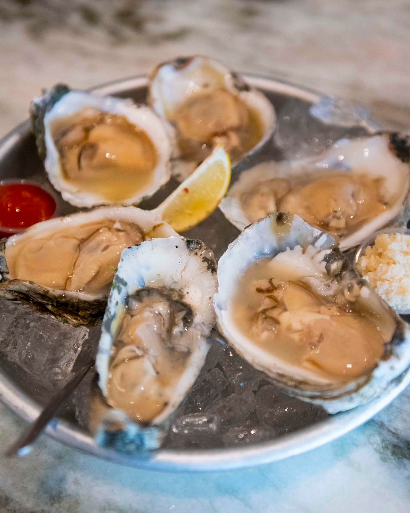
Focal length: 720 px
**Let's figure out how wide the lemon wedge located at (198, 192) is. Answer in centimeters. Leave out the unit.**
2.2

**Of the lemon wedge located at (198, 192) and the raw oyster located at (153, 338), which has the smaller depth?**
raw oyster

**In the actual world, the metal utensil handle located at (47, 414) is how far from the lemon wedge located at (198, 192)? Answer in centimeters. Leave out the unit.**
13.8

